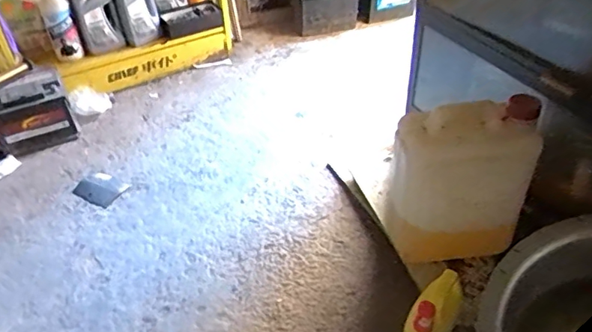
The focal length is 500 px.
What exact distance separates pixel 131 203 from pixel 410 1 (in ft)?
4.613

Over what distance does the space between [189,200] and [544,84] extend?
953 millimetres

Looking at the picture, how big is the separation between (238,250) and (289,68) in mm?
983

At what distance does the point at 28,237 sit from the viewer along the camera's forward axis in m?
1.332

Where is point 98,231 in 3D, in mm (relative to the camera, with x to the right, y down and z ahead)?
(-538, 179, 1347)

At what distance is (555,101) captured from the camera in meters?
1.020

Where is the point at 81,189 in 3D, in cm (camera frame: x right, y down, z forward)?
(-63.7, 7.0, 146.8)

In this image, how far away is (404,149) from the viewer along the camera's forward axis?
104.9cm

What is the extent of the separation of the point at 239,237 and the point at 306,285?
0.236 m

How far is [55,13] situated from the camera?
1.717 meters

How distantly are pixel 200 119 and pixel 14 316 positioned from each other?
85.0cm

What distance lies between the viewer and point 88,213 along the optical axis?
139.2 centimetres

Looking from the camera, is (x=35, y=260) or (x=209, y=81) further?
(x=209, y=81)

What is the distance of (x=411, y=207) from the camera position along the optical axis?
3.550 ft

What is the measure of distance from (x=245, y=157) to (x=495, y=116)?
0.805 m

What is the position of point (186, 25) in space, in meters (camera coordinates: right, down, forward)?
(-0.424, -0.549, 1.931)

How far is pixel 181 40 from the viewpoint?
1.912 metres

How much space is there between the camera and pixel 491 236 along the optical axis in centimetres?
111.5

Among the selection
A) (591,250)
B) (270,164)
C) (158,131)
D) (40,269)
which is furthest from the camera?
(158,131)

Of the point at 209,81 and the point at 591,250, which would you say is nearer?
the point at 591,250

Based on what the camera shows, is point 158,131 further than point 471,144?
Yes

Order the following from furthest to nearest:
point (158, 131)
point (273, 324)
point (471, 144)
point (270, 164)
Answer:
point (158, 131), point (270, 164), point (273, 324), point (471, 144)

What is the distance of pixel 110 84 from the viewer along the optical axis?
1832mm
